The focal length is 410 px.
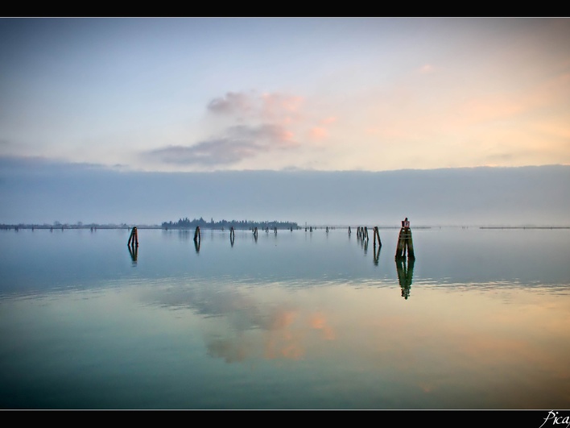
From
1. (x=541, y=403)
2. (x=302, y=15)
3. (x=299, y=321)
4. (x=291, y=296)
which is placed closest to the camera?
(x=541, y=403)

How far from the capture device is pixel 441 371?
8.09m

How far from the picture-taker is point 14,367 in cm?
882

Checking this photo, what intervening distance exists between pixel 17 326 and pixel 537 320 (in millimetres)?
15406

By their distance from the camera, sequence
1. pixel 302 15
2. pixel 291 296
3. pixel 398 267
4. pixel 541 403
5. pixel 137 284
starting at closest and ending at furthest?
1. pixel 541 403
2. pixel 302 15
3. pixel 291 296
4. pixel 137 284
5. pixel 398 267

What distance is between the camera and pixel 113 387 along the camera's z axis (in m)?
7.54

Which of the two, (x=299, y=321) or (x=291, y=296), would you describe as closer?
(x=299, y=321)

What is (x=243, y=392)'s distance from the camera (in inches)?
283

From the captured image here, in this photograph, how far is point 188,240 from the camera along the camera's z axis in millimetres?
73288

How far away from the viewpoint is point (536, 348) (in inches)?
378

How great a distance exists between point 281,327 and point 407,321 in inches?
150

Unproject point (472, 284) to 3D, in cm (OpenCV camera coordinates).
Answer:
(877, 332, 1909)

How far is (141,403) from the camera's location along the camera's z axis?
698cm

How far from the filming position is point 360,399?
6963 mm

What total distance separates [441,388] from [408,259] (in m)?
23.9

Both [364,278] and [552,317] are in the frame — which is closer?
[552,317]

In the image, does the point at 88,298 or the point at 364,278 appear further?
the point at 364,278

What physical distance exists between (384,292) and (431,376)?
9.54 metres

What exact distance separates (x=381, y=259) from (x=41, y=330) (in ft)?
83.5

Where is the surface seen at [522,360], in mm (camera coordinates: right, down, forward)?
(5129, 3161, 8766)

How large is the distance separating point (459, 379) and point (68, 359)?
26.8ft

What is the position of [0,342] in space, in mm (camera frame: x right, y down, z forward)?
(-7350, 3312, 10780)

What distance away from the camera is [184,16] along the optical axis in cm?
942
